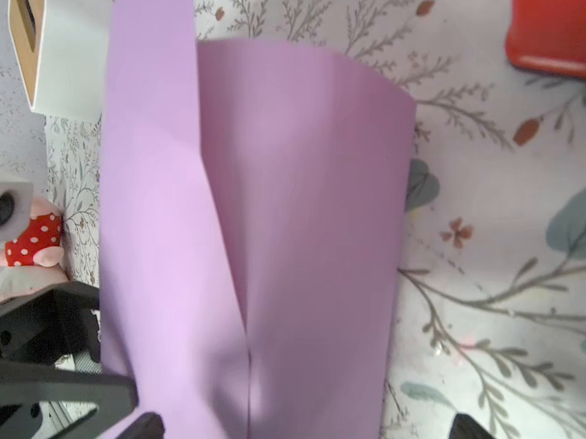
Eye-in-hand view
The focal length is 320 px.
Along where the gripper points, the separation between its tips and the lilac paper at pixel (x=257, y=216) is 1.9 cm.
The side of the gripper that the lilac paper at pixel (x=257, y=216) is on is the left.
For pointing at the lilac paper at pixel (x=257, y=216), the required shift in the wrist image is up.
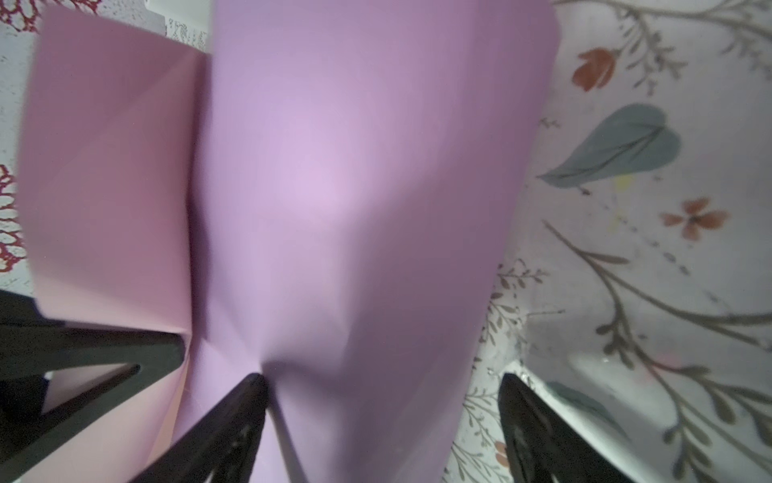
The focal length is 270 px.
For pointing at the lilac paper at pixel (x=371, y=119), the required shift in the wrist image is up.
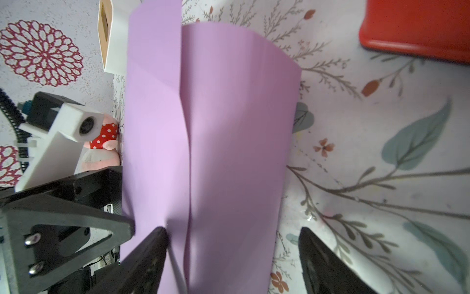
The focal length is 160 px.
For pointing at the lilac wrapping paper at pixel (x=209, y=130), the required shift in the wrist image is up.
